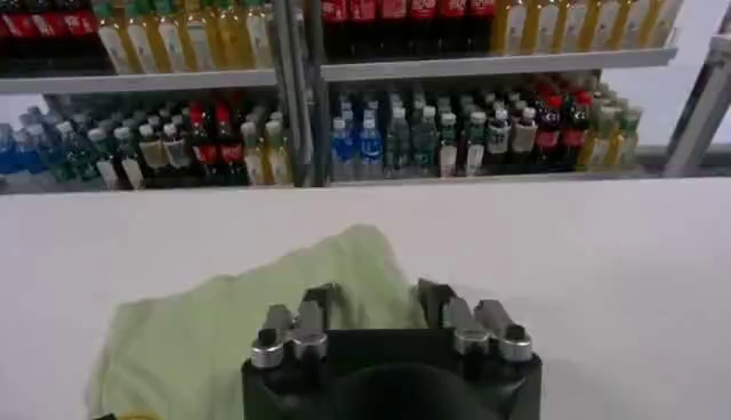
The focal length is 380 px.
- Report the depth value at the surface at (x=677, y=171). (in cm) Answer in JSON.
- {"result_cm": 89.5}
